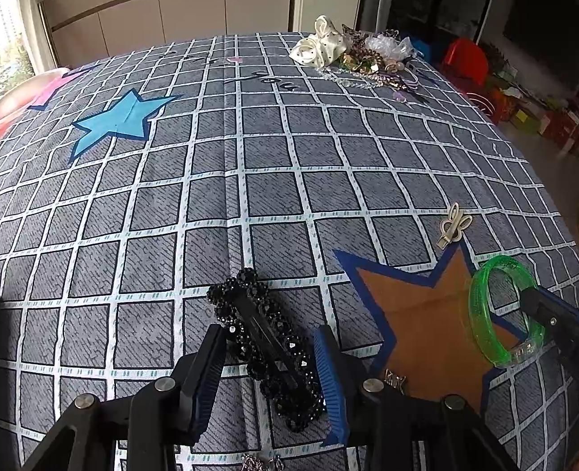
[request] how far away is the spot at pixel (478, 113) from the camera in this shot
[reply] about 0.328 m
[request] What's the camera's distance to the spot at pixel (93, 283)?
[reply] about 0.133 m
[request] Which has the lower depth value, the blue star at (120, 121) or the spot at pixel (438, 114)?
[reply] the blue star at (120, 121)
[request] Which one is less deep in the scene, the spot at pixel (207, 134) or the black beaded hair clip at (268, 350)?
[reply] the black beaded hair clip at (268, 350)
